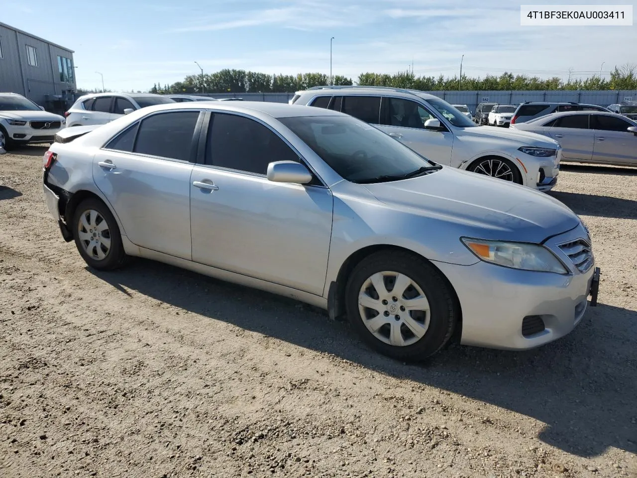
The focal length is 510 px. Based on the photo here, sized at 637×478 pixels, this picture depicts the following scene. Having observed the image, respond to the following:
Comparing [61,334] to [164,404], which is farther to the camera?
[61,334]

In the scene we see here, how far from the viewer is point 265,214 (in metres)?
3.79

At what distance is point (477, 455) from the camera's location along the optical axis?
8.45 feet

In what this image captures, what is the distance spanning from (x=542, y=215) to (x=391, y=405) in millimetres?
1625

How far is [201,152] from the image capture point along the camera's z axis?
429cm

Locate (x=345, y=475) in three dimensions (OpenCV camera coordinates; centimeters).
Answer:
(13, 112, 242)

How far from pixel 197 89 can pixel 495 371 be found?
2984 inches

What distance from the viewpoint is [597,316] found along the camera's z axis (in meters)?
4.21

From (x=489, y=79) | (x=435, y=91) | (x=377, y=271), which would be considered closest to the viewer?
(x=377, y=271)

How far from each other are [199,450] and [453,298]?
1705 mm

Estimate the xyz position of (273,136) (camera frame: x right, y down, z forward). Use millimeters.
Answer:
(-350, -799, 3982)

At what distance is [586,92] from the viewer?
140ft

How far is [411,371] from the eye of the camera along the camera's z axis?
11.0 feet

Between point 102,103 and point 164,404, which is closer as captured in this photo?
point 164,404

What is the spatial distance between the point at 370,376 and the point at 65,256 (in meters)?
3.90

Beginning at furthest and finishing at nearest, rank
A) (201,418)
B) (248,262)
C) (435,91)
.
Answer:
(435,91) > (248,262) > (201,418)

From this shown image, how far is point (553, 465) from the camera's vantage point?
2506mm

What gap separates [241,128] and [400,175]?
1.34 m

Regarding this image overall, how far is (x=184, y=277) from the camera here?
5.01 metres

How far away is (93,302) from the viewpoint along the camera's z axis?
4383mm

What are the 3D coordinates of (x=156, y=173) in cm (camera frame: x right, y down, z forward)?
(-140, -56, 442)

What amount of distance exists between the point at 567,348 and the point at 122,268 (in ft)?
13.2

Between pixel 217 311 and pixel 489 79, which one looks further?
pixel 489 79
